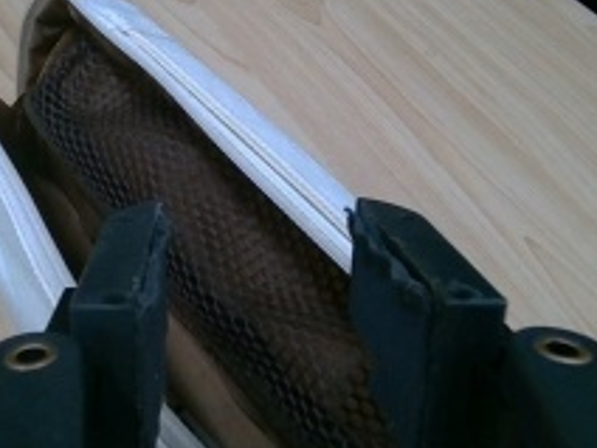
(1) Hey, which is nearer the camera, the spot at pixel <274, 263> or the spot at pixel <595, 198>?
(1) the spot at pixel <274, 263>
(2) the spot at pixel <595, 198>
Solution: 1
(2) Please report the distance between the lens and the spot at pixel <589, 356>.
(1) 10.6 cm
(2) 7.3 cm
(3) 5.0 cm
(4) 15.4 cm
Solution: 2
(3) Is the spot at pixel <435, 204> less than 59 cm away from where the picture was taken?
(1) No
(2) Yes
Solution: 2
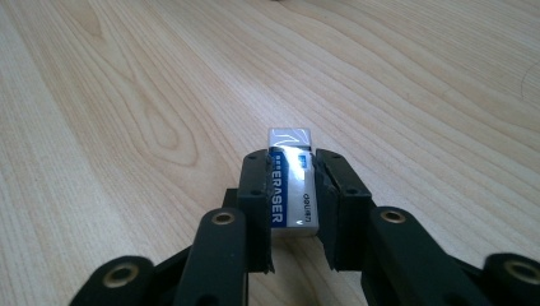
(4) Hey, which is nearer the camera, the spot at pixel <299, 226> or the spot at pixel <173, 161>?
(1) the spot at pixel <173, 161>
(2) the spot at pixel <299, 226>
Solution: 2
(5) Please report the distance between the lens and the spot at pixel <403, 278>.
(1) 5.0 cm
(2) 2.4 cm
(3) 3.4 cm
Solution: 1
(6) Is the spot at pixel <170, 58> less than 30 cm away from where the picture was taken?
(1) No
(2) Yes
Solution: 2
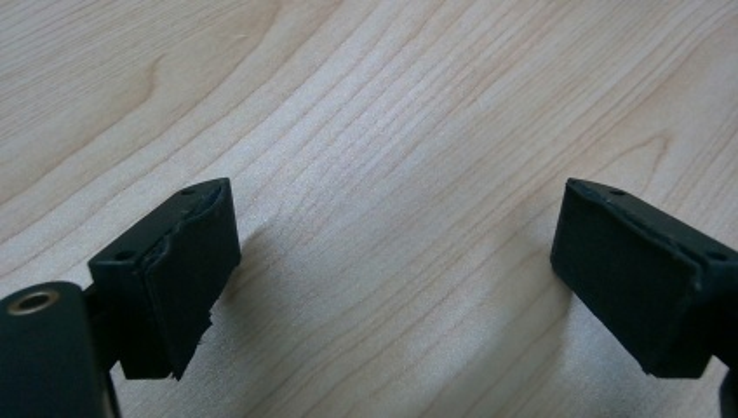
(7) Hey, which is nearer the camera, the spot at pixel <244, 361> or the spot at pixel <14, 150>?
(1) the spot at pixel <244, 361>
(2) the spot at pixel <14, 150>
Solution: 1
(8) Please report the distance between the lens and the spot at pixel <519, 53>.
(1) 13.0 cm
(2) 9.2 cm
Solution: 1
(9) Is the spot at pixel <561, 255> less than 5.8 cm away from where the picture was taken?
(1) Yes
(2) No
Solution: 2
